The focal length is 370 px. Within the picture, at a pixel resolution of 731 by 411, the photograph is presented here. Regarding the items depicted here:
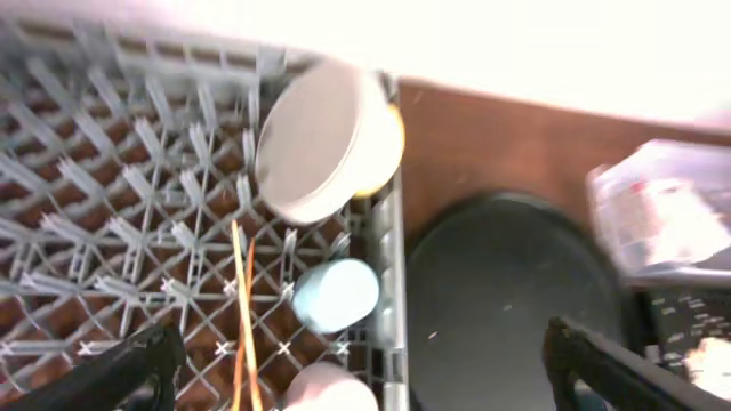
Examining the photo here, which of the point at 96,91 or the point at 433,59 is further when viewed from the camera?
the point at 433,59

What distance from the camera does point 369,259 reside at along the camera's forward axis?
44.1 centimetres

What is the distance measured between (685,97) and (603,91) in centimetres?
15.0

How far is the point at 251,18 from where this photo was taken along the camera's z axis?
48.5 centimetres

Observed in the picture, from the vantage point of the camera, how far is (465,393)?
440 millimetres

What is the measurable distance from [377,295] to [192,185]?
233 mm

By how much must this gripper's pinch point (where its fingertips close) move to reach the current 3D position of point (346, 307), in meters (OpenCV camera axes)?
(-0.018, 0.060, 0.249)

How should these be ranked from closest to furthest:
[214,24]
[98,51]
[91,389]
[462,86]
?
[91,389] < [98,51] < [214,24] < [462,86]

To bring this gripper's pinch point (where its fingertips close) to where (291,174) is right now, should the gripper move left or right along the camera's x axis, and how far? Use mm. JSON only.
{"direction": "left", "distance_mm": 75}

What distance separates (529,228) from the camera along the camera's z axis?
0.54m

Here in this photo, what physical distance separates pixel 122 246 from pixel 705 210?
2.639 feet

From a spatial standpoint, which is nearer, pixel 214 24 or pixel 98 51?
pixel 98 51

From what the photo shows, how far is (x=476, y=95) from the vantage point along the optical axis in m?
0.62

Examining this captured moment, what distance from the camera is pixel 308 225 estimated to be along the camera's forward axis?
460 millimetres

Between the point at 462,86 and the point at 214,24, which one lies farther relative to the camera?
the point at 462,86

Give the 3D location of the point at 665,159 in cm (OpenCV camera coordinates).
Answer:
(45.9, -7.3, 56.4)

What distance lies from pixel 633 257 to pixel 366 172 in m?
0.42

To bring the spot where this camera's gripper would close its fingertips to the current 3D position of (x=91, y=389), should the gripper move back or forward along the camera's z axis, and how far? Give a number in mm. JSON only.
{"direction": "back", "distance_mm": 31}

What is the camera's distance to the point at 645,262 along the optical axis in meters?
0.50

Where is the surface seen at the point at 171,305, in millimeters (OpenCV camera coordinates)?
(-205, 104, 388)

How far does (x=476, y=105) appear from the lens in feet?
2.00

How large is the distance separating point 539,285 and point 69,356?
55.1 centimetres

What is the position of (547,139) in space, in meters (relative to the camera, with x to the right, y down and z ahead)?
(0.304, -0.112, 0.620)

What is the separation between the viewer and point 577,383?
82mm

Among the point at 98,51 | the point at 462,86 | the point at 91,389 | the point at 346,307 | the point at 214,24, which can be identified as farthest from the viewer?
the point at 462,86

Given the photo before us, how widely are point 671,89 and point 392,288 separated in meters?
0.61

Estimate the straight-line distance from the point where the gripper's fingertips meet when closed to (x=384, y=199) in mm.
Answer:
320
